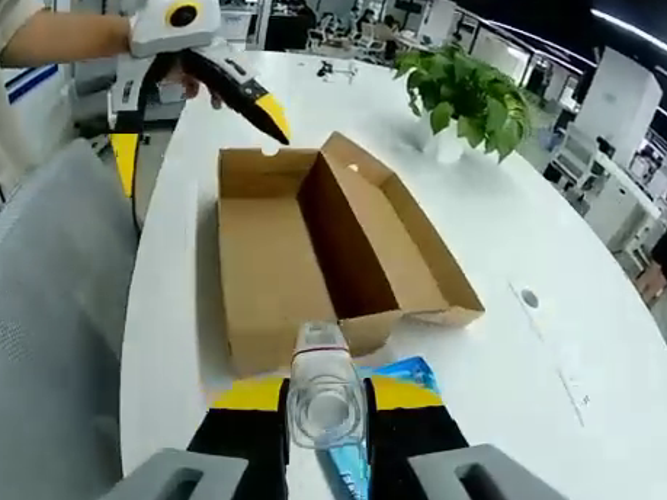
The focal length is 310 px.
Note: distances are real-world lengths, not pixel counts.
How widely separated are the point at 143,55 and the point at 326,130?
584 mm

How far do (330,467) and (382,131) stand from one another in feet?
2.598

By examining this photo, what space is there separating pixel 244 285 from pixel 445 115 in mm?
520

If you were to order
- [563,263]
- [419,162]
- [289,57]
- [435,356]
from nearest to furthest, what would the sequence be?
[435,356]
[563,263]
[419,162]
[289,57]

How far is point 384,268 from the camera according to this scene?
304 millimetres

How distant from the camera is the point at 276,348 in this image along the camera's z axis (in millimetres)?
249

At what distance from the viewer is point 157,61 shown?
0.191 metres

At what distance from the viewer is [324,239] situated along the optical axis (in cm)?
42.4

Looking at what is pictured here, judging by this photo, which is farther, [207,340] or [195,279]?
[195,279]

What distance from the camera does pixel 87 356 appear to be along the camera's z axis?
0.237 metres

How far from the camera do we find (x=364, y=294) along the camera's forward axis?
0.330m

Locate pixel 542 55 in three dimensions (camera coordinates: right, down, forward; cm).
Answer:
(409.0, -372.3, 398.6)

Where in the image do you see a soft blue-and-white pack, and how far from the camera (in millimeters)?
[348, 462], 218 millimeters

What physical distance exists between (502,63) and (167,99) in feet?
19.679

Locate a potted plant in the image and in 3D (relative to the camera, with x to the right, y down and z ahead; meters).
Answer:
(470, 90), at (0.303, -0.348, 0.560)

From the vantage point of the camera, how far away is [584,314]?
17.78 inches

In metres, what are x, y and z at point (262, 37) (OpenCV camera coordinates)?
(-0.500, -1.518, 1.758)

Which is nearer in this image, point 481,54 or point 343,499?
point 343,499

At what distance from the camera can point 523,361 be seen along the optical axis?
358mm
